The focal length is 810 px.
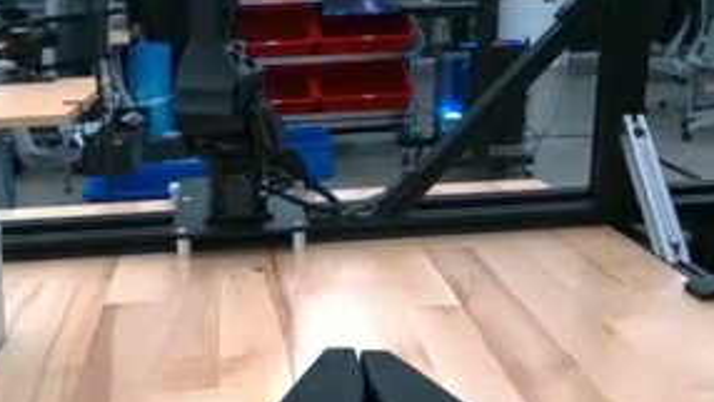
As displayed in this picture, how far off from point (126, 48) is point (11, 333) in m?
3.08

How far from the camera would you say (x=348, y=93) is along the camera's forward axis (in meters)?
3.93

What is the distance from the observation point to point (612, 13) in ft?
2.48

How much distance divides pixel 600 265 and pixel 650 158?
4.95 inches

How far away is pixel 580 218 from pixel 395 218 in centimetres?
18.1

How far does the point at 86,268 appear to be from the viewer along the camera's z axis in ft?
2.33

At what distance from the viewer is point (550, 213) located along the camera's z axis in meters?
0.80

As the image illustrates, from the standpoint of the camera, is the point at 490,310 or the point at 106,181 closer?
the point at 490,310

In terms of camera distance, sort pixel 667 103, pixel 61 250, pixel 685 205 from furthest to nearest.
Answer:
1. pixel 667 103
2. pixel 685 205
3. pixel 61 250

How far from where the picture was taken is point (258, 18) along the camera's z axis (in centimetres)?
376.2

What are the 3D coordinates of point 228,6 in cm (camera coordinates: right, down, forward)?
(-11.1, -16.6, 69.7)

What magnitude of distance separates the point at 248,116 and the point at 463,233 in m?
0.23

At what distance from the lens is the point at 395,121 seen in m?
4.00

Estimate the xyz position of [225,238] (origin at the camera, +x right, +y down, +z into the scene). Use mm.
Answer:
(-122, 35, 739)

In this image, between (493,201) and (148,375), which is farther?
(493,201)

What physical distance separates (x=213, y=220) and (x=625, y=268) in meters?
0.37

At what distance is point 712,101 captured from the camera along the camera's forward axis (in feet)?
13.49

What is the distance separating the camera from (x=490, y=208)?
31.72 inches

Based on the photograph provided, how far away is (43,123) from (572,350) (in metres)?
1.64

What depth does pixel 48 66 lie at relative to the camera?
2.73 meters

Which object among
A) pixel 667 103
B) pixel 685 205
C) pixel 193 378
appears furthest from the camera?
pixel 667 103

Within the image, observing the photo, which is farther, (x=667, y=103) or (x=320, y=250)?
(x=667, y=103)

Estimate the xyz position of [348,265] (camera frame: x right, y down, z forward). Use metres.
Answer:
(-0.009, 0.057, 0.705)
